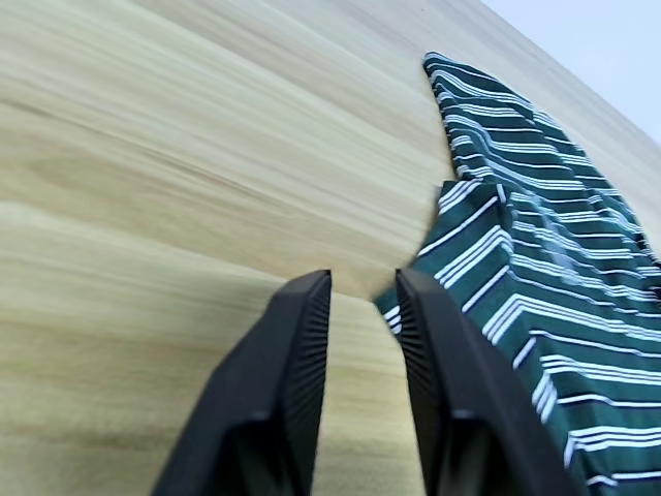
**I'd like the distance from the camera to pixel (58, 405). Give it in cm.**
8.2 cm

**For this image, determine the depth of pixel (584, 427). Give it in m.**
0.163 m

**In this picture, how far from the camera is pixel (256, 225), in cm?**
13.9 cm

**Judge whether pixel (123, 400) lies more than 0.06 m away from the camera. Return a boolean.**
True

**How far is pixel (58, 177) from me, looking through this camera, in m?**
0.105 m

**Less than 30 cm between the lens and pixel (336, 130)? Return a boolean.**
True

